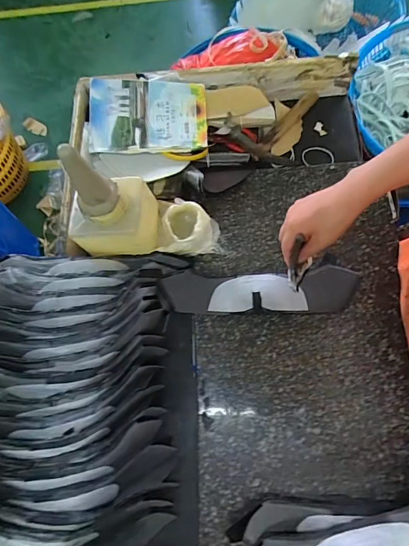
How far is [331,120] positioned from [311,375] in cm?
47.7

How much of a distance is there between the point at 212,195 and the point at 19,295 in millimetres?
356

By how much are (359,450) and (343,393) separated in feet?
0.250

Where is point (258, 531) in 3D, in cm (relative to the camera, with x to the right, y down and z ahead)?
(6.8, 32.4, 46.6)

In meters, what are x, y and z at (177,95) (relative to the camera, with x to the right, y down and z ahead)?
(-0.050, -0.322, 0.669)

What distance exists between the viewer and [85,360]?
0.490m

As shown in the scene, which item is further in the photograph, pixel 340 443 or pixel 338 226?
pixel 340 443

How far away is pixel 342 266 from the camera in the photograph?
61.2cm

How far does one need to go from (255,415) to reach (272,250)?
265 mm

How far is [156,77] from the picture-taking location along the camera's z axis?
0.677 meters

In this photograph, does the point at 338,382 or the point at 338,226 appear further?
the point at 338,382

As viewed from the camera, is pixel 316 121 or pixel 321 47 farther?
pixel 321 47

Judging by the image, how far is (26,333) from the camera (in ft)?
1.570

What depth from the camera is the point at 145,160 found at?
0.654m

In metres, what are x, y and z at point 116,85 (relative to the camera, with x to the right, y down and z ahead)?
(-0.160, -0.338, 0.664)

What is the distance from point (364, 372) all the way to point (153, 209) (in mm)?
411

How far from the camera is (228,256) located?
0.635 m

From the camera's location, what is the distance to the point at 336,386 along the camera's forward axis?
55.4 centimetres

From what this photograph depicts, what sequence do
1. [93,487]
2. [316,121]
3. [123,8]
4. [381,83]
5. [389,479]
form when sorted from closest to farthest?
1. [93,487]
2. [389,479]
3. [316,121]
4. [381,83]
5. [123,8]

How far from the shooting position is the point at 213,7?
5.677ft

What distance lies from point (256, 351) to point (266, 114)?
1.438ft

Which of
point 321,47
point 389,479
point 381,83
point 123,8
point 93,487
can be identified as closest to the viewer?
point 93,487

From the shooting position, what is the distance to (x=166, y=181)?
643mm
